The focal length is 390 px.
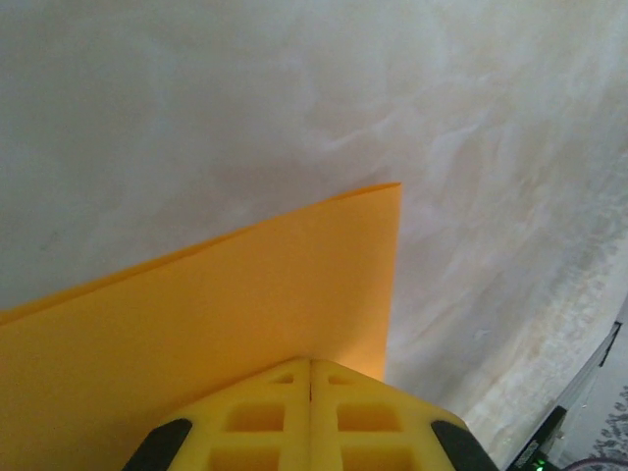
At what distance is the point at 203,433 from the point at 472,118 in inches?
3.84

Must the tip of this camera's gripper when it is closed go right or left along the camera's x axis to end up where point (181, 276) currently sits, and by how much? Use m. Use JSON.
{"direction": "left", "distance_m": 0.021}

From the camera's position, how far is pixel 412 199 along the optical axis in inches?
3.88

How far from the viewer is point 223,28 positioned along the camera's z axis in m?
0.054

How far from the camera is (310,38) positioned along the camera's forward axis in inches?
2.48

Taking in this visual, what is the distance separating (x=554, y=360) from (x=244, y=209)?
1.145ft

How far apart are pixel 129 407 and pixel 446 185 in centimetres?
9.2

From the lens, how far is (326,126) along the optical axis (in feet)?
0.235

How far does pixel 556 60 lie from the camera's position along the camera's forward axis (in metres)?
0.124

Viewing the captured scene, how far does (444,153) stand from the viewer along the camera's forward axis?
0.330ft

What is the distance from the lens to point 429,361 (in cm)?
14.4

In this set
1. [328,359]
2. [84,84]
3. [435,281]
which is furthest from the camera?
[435,281]

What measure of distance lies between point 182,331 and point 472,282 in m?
0.113

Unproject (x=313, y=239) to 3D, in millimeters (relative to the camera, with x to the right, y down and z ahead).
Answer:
(1, 0, 80)

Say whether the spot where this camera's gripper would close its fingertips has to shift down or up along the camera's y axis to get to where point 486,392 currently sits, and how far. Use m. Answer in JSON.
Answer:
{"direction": "down", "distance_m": 0.051}

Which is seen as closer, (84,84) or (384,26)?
(84,84)

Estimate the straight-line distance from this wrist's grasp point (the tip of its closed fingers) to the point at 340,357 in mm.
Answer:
11

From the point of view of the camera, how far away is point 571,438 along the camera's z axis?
0.653m

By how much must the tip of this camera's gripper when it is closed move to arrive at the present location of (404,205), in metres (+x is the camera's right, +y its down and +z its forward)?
(0.024, -0.043, 0.003)

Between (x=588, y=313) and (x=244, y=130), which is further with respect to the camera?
(x=588, y=313)

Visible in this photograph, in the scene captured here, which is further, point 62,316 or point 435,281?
point 435,281

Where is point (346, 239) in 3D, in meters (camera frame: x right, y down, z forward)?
(0.009, 0.000, 0.086)

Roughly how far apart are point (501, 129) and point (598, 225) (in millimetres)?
184

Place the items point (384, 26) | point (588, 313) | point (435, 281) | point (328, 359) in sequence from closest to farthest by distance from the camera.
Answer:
point (384, 26)
point (328, 359)
point (435, 281)
point (588, 313)

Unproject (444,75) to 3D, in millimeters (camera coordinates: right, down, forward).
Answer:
(32, -38, 89)

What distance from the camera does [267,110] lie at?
0.063m

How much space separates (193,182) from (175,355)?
0.103 ft
